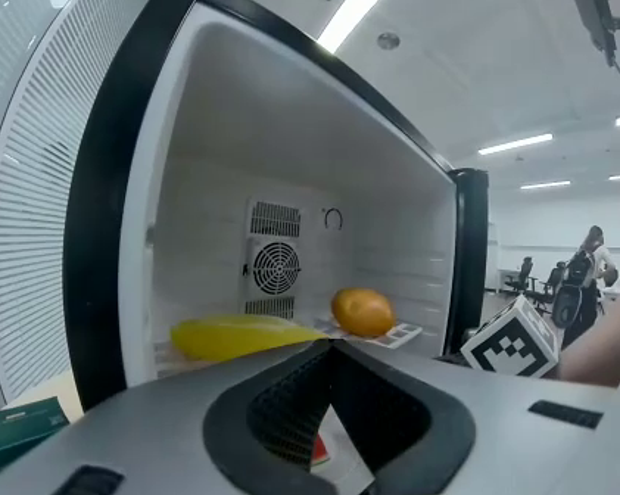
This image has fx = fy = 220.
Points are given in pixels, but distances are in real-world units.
* **point <507, 120> to point <418, 186> straight line:** 4039 millimeters
* **Euclidean distance point <525, 321> to point <227, 127>:** 320 millimeters
* **camera depth of point <227, 127>:** 185 millimeters
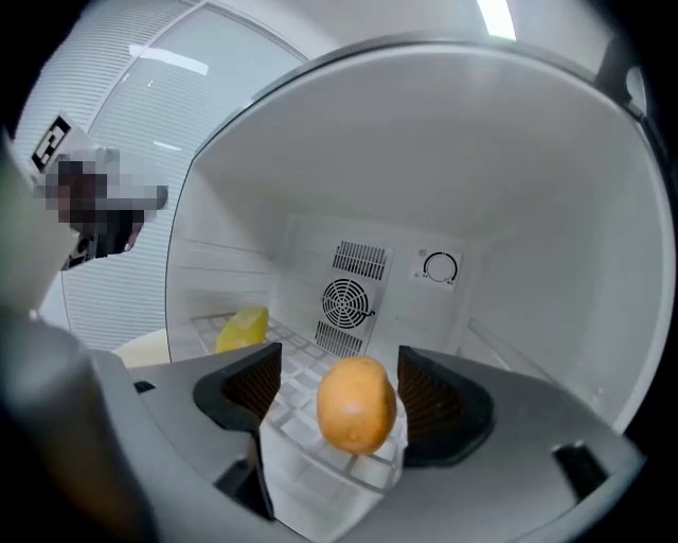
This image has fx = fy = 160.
* **the orange round fruit seen at <357, 406> to point <450, 206> straight line:** 183 millimeters
* **Euclidean distance point <305, 141> to point <359, 268>:** 193 millimeters
* **camera depth of the orange round fruit seen at <357, 406>:** 97 millimeters
